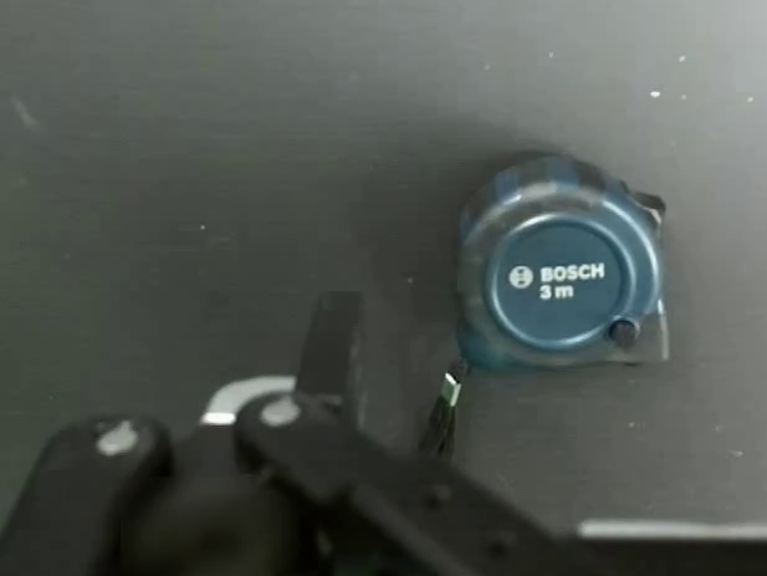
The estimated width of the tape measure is 5.6 cm.
